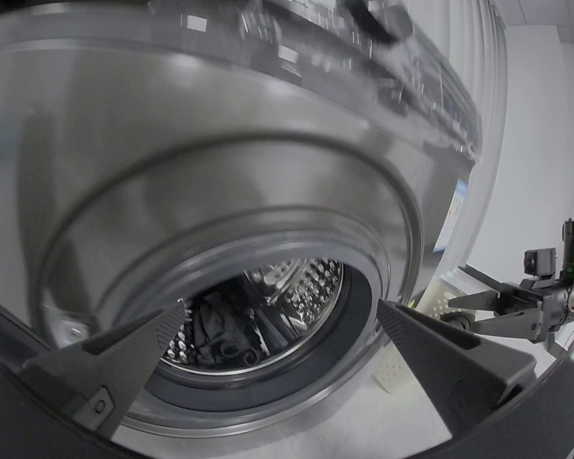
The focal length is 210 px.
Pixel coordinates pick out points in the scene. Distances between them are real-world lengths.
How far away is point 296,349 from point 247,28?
1.445 ft

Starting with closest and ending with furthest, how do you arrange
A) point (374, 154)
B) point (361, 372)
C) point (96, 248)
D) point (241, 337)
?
point (96, 248)
point (374, 154)
point (361, 372)
point (241, 337)

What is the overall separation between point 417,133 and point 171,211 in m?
0.207

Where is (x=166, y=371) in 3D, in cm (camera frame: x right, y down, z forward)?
(-16.5, 20.8, 23.9)

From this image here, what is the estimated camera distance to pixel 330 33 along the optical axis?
0.085 metres

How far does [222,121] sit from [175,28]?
0.054 m

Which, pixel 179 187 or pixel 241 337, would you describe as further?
pixel 241 337

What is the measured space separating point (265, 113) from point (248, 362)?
409 mm

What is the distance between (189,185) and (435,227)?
30.2cm

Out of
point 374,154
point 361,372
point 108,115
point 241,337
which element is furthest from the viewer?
point 241,337

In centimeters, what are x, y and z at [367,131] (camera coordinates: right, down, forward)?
(5.9, -6.9, 13.3)

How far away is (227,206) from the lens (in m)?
0.126

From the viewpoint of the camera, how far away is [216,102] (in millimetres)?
88

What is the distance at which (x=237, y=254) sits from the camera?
138mm

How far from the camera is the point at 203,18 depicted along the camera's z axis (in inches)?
2.43

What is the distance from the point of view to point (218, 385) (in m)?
0.293

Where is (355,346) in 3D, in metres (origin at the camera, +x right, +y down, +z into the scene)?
(0.108, 0.188, 0.301)

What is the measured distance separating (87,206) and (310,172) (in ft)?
0.460

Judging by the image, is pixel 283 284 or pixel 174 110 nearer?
pixel 174 110

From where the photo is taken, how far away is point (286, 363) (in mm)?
349

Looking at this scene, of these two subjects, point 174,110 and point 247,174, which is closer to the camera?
point 174,110

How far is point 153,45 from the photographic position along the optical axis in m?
0.060

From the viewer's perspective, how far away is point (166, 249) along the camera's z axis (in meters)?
0.121
